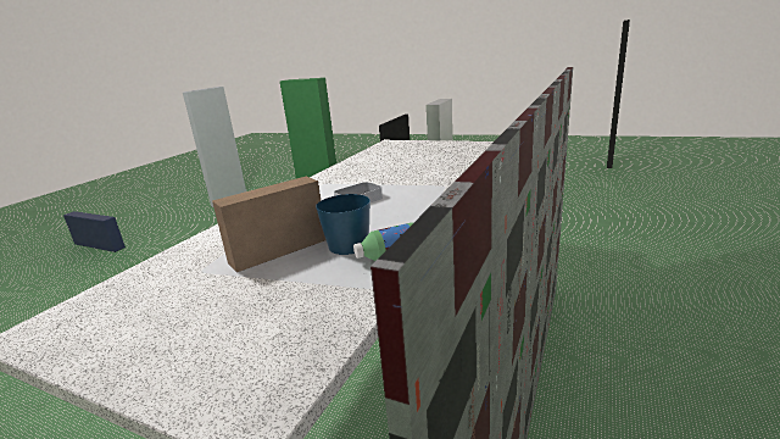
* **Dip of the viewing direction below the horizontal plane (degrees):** 22
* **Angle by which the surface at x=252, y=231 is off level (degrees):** 90
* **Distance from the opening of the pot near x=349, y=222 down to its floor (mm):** 103
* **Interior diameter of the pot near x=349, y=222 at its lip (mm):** 120
